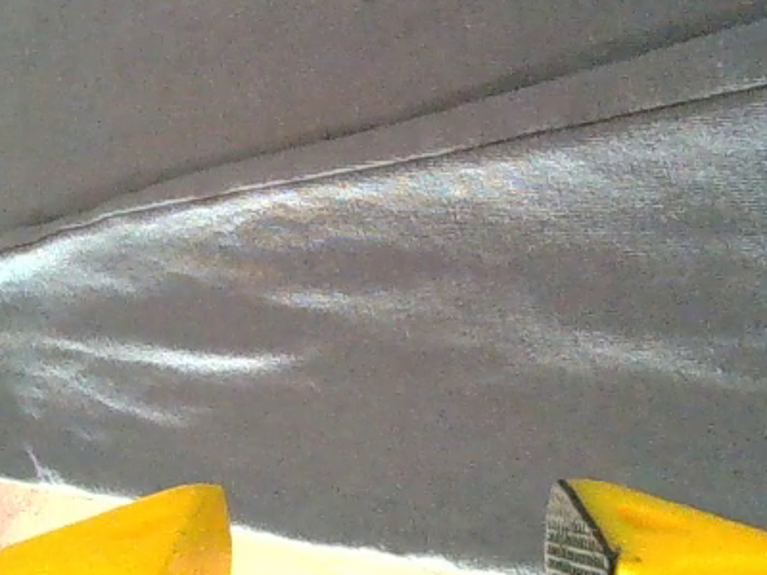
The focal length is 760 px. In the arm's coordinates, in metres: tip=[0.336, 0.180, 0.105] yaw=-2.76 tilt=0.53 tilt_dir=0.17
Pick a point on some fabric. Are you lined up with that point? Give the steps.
Fabric: pixel (378, 158)
Where the gripper would land: (591, 270)
Gap right in the image ~ -0.054 m
Gap up in the image ~ 0.019 m
Image right, in the arm's axes = (cos(yaw), sin(yaw)) = (cos(-2.76), sin(-2.76)) = (-0.928, -0.372)
Image up, in the arm's axes = (-sin(yaw), cos(yaw)) = (0.372, -0.928)
Move = gap right * image right + gap up * image up = -0.054 * (-0.928, -0.372) + 0.019 * (0.372, -0.928) = (0.057, 0.002) m
Goal = tip + move = (0.336, 0.180) + (0.057, 0.002) = (0.393, 0.182) m
Distance to move = sqrt(0.057**2 + 0.002**2) = 0.057 m
Lined up (within 0.02 m)? 0.057 >= 0.02, so no
